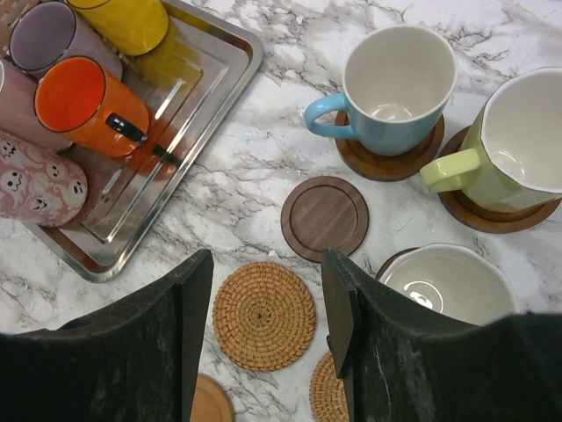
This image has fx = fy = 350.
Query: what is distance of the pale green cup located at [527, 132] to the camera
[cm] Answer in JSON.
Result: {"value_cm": 25.6}
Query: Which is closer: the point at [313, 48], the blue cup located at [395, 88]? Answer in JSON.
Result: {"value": "blue cup located at [395, 88]"}
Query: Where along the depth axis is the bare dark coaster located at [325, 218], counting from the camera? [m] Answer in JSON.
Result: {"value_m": 0.353}
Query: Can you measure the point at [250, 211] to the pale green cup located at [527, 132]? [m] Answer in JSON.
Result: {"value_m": 0.257}
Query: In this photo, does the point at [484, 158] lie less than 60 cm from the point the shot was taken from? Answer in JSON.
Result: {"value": true}
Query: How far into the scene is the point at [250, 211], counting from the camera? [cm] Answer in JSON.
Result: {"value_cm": 37.8}
